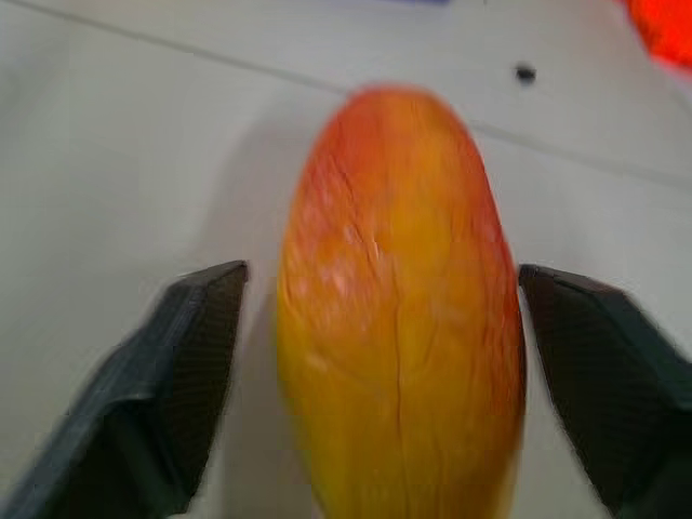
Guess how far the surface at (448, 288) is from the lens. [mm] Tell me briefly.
70mm from the camera.
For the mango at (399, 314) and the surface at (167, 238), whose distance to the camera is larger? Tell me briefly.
Looks like the surface at (167, 238).
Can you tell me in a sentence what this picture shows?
A yellow-orange, mango-like object with a reddish top sits on a pale surface between two dark gripper fingers.
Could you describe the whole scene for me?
An elongated yellow and orange object with a wrinkled skin, looking like a mango, fills the middle of the view, with a dark gripper finger on either side. The surface beneath is whitish, with a thin line running across it and a small dark speck. A bright orange-red item peeks in at the top right corner, and a bit of something bluish-purple shows at the top edge.
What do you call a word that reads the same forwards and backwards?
A palindrome
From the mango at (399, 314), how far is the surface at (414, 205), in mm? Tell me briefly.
The distance is about 22mm.
